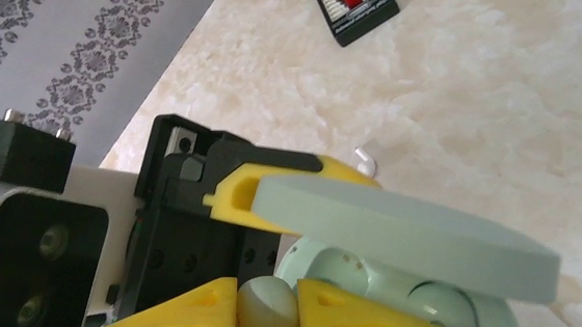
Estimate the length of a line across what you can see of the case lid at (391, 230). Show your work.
True span ≈ 5.7 cm
Edge pixels: (255, 192), (558, 278)
Span in the image = sqrt((558 - 255)^2 + (278 - 192)^2) = 315 px
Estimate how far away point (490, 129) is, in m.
0.311
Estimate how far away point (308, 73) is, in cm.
44.0
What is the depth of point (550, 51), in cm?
30.7
